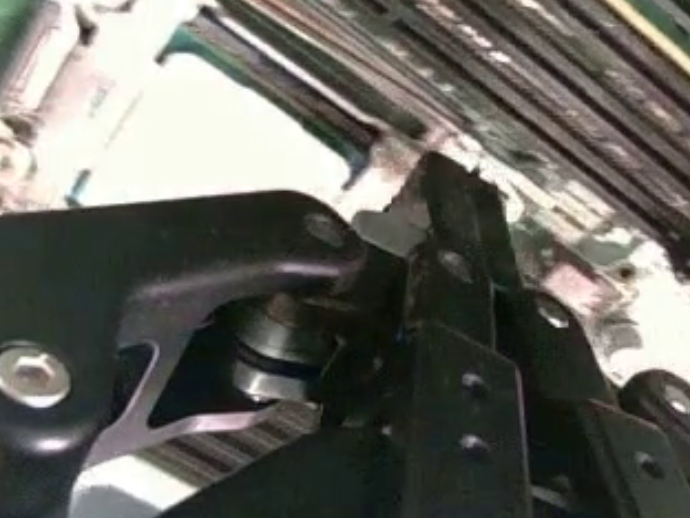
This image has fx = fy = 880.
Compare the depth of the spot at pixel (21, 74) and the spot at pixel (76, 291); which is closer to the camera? The spot at pixel (76, 291).
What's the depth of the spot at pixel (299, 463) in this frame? 81 mm.
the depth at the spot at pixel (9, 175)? 179 mm.
